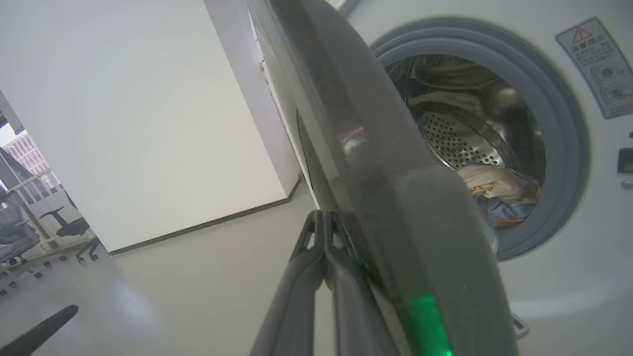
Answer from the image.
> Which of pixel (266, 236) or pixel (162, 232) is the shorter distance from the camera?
pixel (266, 236)
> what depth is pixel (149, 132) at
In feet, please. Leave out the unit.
6.0
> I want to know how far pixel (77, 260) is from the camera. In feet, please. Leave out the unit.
8.8
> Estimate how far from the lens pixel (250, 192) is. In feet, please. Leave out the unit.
6.6
